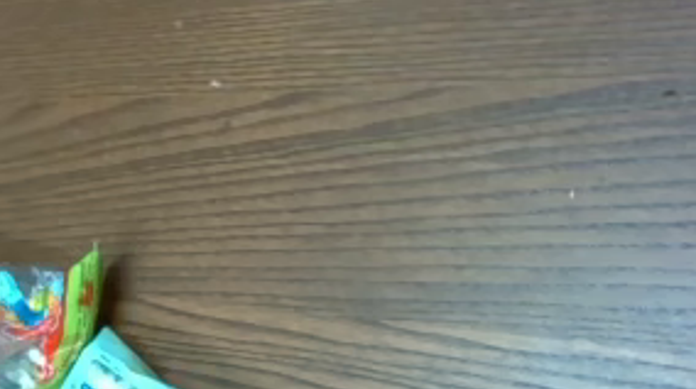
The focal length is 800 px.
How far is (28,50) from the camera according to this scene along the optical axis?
52.0 cm

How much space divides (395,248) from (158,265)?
0.133m

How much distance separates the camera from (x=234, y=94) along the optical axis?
45.3 centimetres

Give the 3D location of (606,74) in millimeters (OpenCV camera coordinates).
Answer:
(114, -53, 393)

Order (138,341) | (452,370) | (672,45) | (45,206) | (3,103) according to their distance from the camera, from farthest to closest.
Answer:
(3,103)
(45,206)
(138,341)
(672,45)
(452,370)

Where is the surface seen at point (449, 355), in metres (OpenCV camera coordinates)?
(0.045, 0.074, 0.366)

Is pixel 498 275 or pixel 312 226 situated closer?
pixel 498 275

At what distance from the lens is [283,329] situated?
1.296 ft

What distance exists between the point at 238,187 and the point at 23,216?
0.148 m

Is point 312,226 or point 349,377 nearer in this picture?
point 349,377

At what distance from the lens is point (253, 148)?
43.7cm

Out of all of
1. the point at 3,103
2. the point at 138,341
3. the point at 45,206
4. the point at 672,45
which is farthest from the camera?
the point at 3,103

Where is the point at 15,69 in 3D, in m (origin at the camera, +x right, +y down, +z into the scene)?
(-0.223, -0.085, 0.517)

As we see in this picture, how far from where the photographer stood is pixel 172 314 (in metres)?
0.417

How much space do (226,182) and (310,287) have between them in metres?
0.080

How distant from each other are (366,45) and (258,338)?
165 millimetres

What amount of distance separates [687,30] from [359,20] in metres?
0.154

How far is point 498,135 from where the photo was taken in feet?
1.305

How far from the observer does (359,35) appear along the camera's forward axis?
0.441 m

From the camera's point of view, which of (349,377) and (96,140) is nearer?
(349,377)

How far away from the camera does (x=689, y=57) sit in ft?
1.260

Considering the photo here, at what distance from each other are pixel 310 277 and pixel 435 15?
148 millimetres

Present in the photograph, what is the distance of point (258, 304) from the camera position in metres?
0.404
